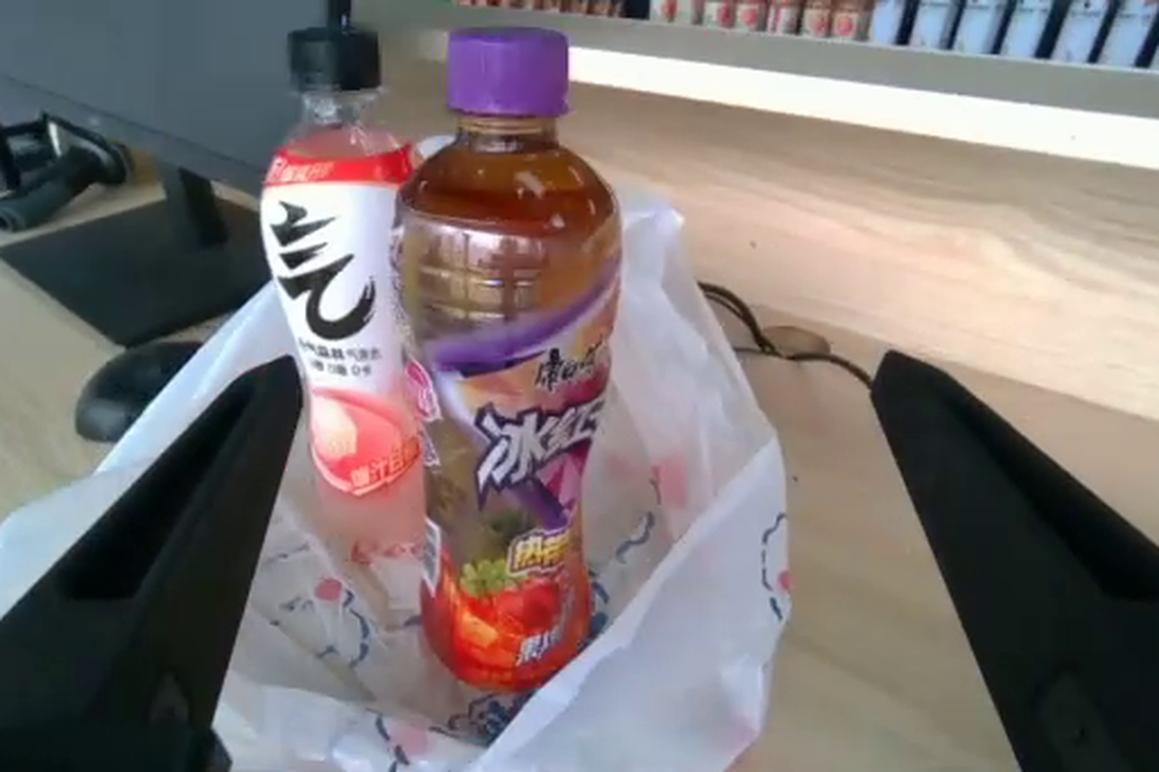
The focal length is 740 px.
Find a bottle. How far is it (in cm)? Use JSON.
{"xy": [508, 216], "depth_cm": 17.3}
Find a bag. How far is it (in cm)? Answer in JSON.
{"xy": [342, 702], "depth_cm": 25.8}
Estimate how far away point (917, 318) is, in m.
0.474
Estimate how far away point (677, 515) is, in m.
0.320
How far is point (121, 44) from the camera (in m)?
0.521
